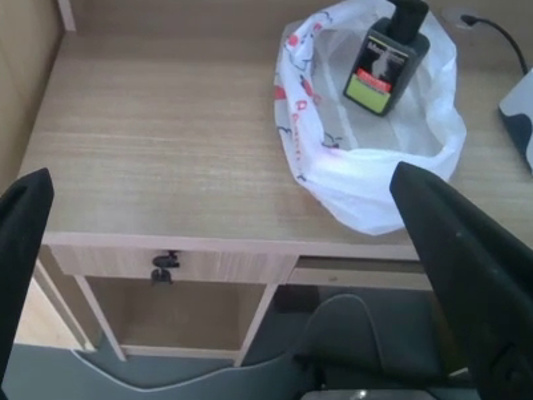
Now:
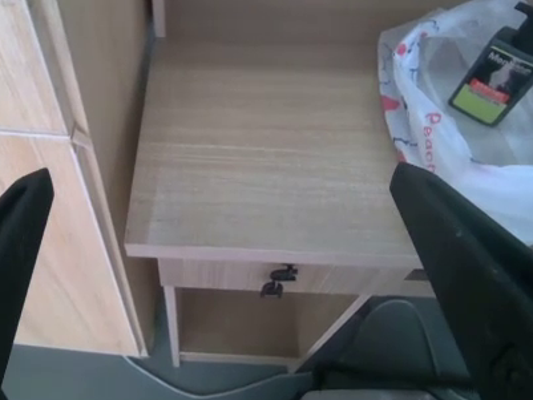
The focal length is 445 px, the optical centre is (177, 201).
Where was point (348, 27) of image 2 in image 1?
[258, 20]
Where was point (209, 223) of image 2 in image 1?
[87, 210]
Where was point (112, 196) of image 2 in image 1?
[2, 184]
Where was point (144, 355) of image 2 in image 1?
[89, 349]
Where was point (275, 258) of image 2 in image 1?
[150, 243]
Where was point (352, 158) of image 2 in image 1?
[239, 147]
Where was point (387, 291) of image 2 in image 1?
[287, 280]
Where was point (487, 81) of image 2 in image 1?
[370, 71]
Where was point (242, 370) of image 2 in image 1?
[188, 364]
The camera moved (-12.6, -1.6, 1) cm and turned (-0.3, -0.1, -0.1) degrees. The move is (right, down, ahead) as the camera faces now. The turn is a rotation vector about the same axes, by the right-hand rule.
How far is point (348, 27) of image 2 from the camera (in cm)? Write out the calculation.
Same point in image 1: (258, 20)
Lens distortion: small
Without the rotation = (258, 20) rotated by (0.3, 0.1, 0.1) degrees = (259, 17)
Parallax in x = 259 - 348 = -89 px
Pixels from centre = 259 - 177 = 82 px
Depth = (focal length * move right - pixels from centre * move ahead) / parallax = (445 * (-12.6) - 82 * 1) / (-89) = (-5607 - 82) / (-89) = -5689 / (-89) = 63.9 cm
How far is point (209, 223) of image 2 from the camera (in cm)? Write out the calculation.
Same point in image 1: (87, 210)
Lens distortion: small
Without the rotation = (87, 210) rotated by (0.3, 0.1, 0.1) degrees = (88, 208)
Parallax in x = 88 - 209 = -121 px
Pixels from centre = 88 - 177 = -89 px
Depth = (focal length * move right - pixels from centre * move ahead) / parallax = (445 * (-12.6) - (-89) * 1) / (-121) = (-5607 - (-89)) / (-121) = -5518 / (-121) = 45.6 cm
